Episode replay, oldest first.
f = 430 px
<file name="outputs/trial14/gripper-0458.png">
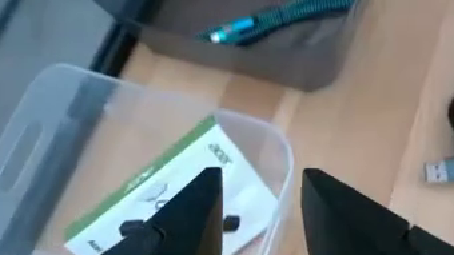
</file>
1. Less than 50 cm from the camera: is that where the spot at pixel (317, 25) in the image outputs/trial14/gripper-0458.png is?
Yep
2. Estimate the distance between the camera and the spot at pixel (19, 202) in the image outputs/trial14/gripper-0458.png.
31.5 cm
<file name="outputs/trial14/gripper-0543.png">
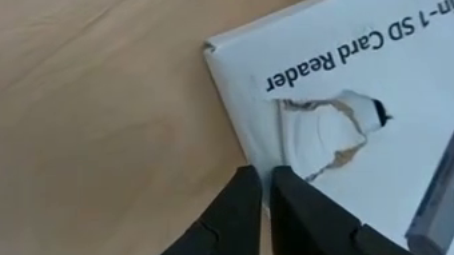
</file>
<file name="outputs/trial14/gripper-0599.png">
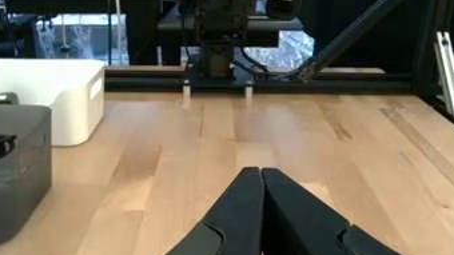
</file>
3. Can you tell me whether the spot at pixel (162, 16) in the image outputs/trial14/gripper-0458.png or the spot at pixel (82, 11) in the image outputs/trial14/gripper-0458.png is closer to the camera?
The spot at pixel (162, 16) in the image outputs/trial14/gripper-0458.png
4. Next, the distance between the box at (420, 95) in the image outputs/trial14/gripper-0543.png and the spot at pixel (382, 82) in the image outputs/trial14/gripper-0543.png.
1.1 cm
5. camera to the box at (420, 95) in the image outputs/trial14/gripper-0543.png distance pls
10.9 cm
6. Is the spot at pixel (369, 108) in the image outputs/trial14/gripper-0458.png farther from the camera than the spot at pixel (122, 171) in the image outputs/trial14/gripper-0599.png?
Nope
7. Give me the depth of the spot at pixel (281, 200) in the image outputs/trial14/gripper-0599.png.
8.7 cm
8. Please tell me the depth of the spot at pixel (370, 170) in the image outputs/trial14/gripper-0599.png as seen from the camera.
51.4 cm
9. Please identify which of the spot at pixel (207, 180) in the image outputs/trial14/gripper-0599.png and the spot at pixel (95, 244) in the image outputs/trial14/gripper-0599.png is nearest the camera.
The spot at pixel (95, 244) in the image outputs/trial14/gripper-0599.png
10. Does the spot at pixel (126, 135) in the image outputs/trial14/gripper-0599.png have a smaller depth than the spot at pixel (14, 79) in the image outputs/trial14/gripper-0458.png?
Yep
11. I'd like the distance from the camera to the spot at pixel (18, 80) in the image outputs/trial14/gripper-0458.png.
137.6 cm
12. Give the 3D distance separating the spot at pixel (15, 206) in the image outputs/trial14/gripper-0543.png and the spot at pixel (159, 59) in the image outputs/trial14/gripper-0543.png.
4.3 cm
